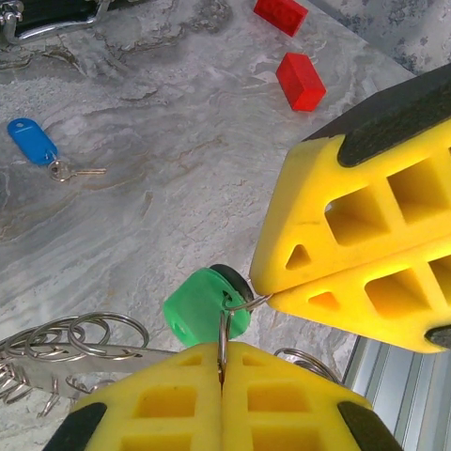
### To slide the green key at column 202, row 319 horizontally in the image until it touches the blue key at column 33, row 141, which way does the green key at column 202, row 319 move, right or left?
left

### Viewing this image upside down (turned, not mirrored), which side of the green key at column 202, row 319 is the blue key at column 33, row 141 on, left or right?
right

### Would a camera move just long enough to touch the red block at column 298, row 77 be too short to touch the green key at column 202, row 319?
no

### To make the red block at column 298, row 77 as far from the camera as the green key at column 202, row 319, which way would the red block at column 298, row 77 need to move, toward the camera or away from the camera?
toward the camera

